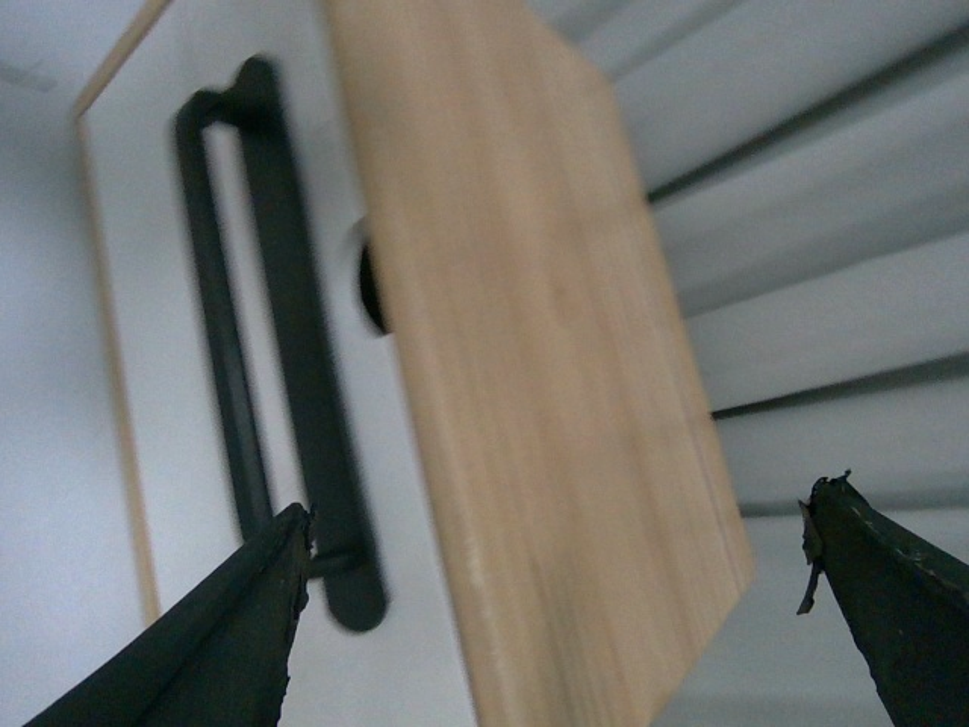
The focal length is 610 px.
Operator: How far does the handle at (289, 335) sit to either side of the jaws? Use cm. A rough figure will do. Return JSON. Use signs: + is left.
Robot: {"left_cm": 7}
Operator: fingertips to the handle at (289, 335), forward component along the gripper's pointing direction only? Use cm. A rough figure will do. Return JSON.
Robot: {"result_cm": 11}
